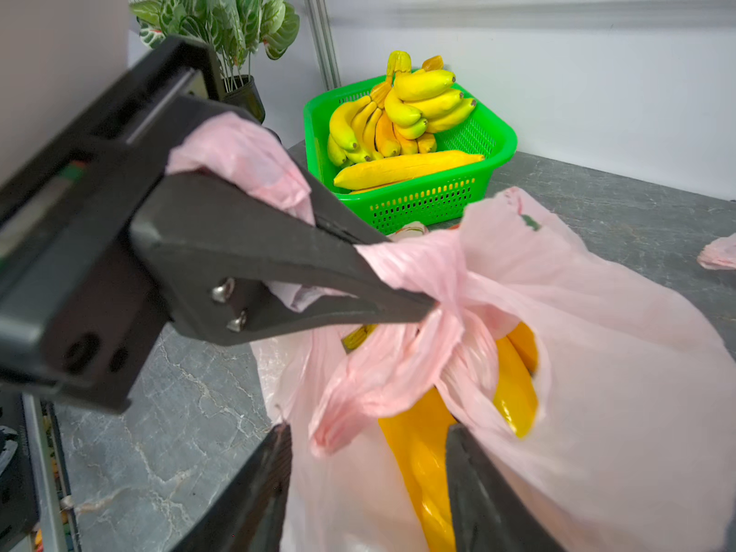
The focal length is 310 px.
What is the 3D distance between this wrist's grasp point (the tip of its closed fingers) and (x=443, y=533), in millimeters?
118

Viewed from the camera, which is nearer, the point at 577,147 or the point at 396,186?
the point at 396,186

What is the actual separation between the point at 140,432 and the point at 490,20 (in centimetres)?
68.6

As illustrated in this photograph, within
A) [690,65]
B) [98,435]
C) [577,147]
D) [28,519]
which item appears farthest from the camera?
[577,147]

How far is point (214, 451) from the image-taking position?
294mm

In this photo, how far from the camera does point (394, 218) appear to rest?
0.40 m

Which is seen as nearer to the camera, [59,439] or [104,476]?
[104,476]

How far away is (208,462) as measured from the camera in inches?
11.35

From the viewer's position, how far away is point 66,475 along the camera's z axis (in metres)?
0.30

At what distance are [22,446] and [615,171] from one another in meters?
0.81

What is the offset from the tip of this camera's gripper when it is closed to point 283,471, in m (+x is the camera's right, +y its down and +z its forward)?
(-0.022, -0.001, -0.015)

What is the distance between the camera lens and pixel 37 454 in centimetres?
32.0

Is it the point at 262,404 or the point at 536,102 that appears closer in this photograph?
the point at 262,404

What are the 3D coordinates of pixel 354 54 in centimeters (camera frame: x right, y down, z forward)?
(-3.0, -46.1, 67.9)

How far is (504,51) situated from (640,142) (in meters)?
0.23

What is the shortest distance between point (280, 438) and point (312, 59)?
0.80 metres

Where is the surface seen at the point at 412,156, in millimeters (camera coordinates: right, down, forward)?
(64, -159, 437)

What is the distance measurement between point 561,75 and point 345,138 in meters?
0.33

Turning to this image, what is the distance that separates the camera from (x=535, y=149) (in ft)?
1.73

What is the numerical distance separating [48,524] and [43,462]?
0.214ft

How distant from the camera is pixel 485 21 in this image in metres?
0.47

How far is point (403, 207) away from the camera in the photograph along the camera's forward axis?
39.1 cm

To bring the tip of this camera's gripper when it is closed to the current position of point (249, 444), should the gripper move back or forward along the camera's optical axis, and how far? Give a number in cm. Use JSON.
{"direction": "forward", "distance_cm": 19.7}

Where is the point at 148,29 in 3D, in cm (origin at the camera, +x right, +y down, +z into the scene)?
(-27.8, -29.1, 38.3)

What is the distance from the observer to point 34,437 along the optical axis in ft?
1.09

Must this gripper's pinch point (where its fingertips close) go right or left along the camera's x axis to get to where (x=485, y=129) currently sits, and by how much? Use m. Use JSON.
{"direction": "right", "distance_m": 0.165}

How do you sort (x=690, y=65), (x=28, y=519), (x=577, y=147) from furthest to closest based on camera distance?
(x=577, y=147), (x=690, y=65), (x=28, y=519)
